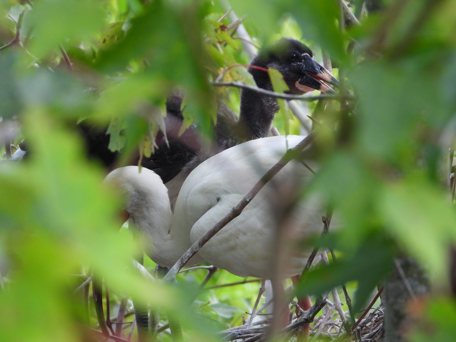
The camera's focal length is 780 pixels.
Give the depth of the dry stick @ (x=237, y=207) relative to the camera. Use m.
About 1.247 m from the camera.
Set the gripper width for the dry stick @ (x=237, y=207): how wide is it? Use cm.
The dry stick @ (x=237, y=207): about 1.2 cm.
